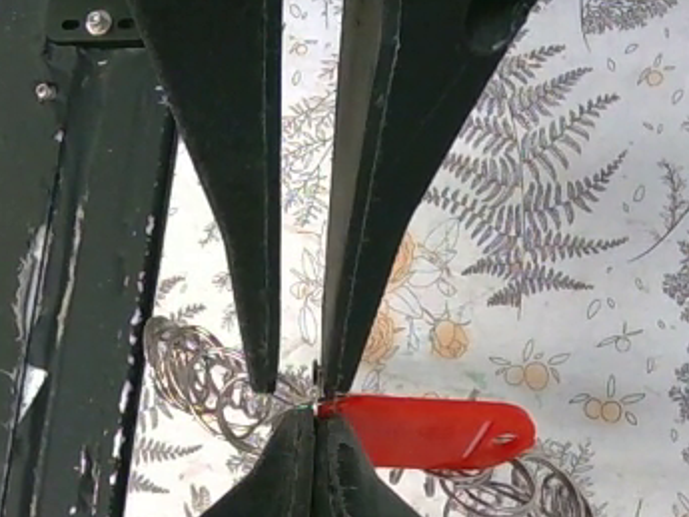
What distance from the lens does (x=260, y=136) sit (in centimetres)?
11.0

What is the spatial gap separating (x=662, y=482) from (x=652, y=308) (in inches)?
3.11

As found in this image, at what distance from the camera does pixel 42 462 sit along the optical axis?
0.398m

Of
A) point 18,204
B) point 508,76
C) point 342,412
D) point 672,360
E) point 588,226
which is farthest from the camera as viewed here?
point 18,204

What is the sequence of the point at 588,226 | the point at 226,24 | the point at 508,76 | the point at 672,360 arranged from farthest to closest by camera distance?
the point at 508,76 → the point at 588,226 → the point at 672,360 → the point at 226,24

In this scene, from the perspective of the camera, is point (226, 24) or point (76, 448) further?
point (76, 448)

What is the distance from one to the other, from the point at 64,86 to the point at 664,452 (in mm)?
368

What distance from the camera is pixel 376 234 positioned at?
0.407 feet

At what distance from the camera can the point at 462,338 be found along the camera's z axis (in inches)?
14.79

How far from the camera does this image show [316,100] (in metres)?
0.422

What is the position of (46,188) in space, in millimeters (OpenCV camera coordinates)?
(-165, -39, 434)

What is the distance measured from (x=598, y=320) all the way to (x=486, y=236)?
66mm

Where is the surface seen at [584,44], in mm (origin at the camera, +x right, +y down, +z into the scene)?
(119, -105, 402)

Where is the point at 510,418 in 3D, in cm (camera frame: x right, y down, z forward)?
(3.4, 3.3, 16.1)

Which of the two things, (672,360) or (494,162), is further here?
(494,162)

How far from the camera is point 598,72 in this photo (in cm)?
39.7

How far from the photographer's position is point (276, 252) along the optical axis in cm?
12.7

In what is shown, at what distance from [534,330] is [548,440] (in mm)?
52

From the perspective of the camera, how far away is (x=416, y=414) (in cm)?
15.5

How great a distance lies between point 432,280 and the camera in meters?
0.386

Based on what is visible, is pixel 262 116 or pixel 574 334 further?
pixel 574 334

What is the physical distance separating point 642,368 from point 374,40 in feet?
0.963

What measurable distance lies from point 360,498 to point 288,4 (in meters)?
0.383
